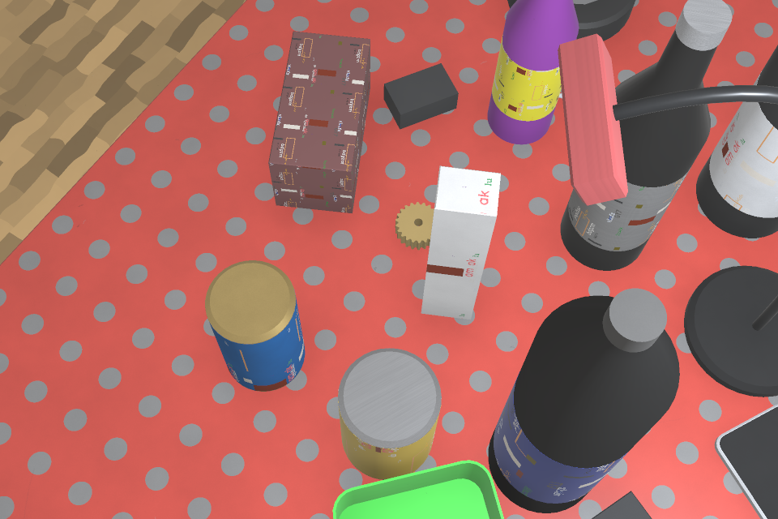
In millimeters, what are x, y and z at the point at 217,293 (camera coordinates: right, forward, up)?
(-125, 716, -24)

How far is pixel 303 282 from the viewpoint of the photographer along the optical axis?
853 millimetres

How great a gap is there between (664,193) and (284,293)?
294 millimetres

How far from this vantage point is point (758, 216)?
2.767ft

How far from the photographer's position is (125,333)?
0.830 metres

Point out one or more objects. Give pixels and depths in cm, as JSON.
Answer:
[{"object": "gear", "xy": [410, 224], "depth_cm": 86.3}, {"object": "can", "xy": [388, 412], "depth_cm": 69.3}]

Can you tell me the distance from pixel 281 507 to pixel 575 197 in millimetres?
345

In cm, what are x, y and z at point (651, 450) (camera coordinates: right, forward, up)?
(21.3, 79.6, -15.5)

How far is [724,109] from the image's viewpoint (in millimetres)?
937

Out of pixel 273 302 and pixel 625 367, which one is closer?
pixel 625 367

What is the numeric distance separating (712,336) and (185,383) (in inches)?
17.30

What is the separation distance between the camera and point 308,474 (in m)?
0.783

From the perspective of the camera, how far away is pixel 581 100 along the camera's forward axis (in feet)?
1.735

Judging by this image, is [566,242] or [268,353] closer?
[268,353]

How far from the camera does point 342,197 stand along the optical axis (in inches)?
33.71

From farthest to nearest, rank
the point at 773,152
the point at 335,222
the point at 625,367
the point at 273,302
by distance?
1. the point at 335,222
2. the point at 773,152
3. the point at 273,302
4. the point at 625,367

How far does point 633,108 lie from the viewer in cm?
52.3

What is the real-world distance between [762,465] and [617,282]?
0.190 metres
